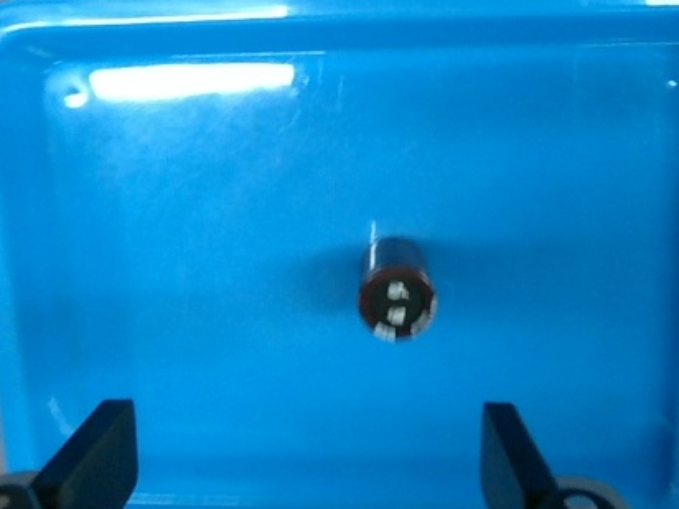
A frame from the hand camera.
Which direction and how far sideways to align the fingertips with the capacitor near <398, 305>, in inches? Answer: 1.1 inches right
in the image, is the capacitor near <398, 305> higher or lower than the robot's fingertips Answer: higher
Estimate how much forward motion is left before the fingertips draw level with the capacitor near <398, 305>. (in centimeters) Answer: 5.6 centimeters
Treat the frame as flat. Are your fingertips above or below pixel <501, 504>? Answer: above
